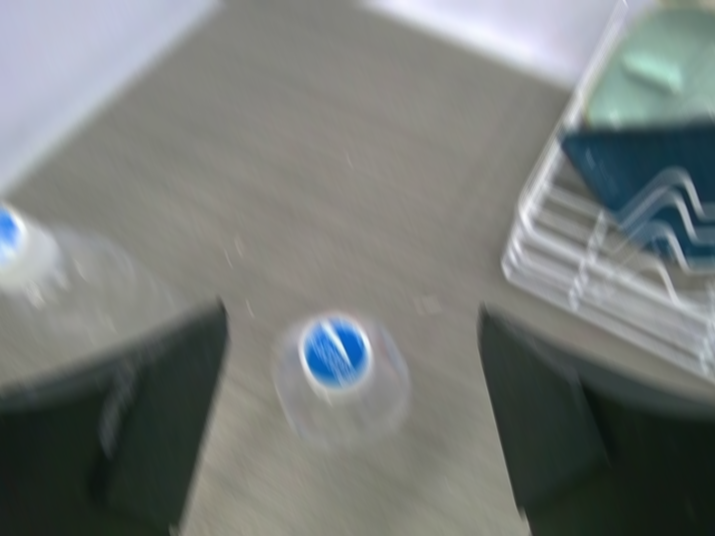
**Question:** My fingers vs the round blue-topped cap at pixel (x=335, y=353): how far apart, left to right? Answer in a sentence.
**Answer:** Relative to the jaws, the side-to-side position of the round blue-topped cap at pixel (x=335, y=353) is 0.6 cm left.

